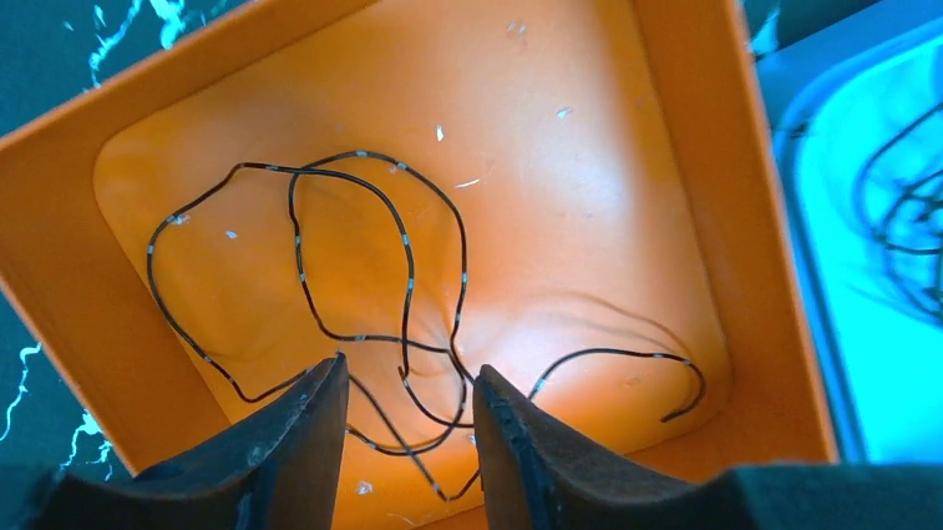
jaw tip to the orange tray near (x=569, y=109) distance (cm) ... 9.7
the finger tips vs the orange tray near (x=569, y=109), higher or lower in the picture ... lower
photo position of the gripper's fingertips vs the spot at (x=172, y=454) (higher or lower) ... higher
